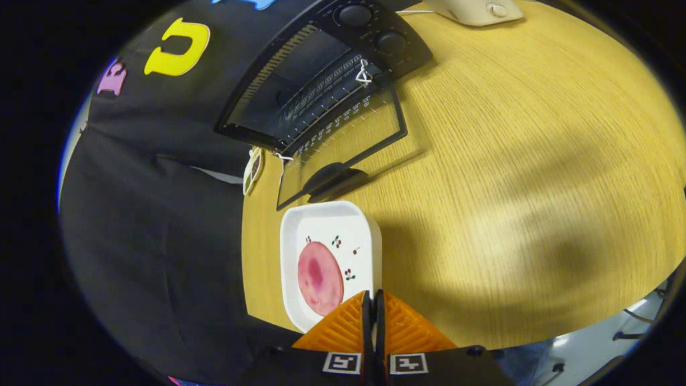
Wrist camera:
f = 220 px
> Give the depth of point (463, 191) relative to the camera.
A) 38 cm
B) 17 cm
B
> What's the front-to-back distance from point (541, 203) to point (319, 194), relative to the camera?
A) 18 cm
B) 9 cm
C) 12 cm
A
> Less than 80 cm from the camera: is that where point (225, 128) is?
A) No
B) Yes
B
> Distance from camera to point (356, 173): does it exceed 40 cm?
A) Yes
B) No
B
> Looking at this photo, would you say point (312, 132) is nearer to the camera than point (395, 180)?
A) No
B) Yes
A
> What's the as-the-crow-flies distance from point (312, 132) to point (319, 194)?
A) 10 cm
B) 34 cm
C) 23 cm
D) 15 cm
D
